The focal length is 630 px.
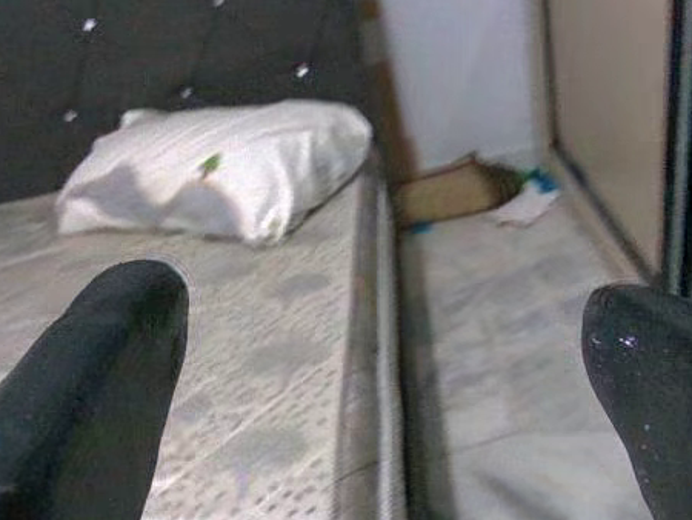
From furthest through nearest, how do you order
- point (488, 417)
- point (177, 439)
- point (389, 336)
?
point (488, 417), point (389, 336), point (177, 439)

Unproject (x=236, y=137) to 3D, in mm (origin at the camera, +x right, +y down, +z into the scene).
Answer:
(-189, -209, 1070)

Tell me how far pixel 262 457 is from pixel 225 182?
53.6cm

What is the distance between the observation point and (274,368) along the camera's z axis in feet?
2.411

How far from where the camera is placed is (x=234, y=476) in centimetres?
60.5

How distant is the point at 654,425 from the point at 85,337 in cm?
7.4

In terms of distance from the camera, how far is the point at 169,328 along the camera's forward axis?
96 millimetres

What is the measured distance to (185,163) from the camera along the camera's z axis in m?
1.072

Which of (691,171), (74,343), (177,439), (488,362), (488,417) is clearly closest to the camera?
(74,343)

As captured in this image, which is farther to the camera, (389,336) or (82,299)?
(389,336)

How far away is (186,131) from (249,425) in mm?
641

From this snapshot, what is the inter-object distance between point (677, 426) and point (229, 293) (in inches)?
33.80

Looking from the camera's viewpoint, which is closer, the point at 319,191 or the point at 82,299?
the point at 82,299

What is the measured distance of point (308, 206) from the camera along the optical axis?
105.8 cm

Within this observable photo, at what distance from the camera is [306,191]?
3.426 feet

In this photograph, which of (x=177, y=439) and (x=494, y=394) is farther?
(x=494, y=394)

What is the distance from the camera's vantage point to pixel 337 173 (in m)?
1.121

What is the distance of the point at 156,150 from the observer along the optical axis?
1.121m

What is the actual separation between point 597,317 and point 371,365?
2.169 ft

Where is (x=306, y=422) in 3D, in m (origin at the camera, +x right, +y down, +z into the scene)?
(-0.041, 0.168, 0.645)

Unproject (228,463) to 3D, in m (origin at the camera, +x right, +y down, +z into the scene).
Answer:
(-0.118, 0.204, 0.621)

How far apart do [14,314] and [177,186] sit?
1.107 ft

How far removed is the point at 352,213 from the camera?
104.5 centimetres
